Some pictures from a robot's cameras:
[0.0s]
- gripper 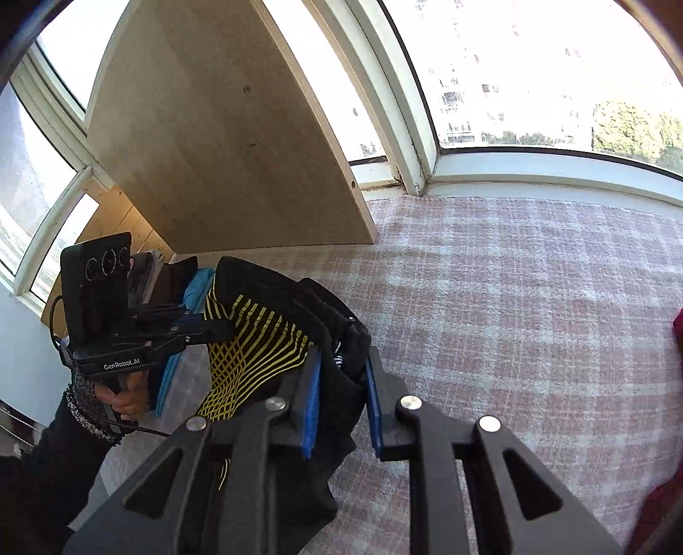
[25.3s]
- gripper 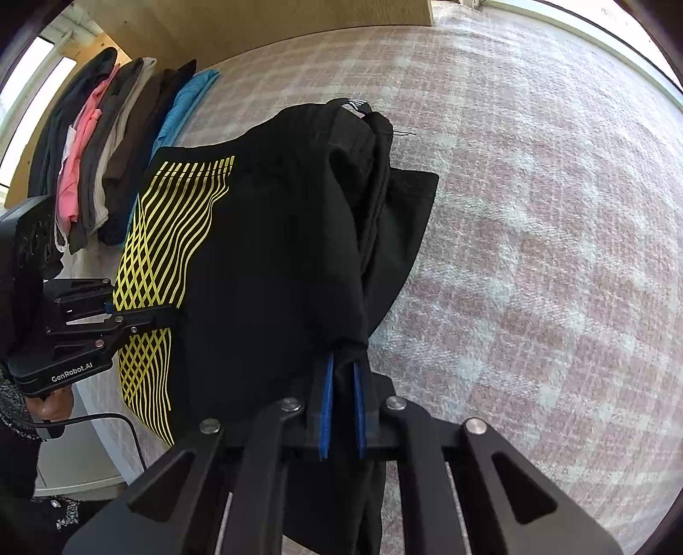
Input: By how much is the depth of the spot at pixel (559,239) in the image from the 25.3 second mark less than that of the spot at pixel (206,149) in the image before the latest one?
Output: 0.101 meters
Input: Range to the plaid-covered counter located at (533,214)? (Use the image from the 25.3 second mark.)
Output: 0.108 meters
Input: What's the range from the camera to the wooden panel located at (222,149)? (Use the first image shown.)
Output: 0.199 meters
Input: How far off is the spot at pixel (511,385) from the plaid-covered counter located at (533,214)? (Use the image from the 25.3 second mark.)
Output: 0.088 meters
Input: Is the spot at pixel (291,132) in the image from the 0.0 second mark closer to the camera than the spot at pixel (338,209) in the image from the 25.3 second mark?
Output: Nope
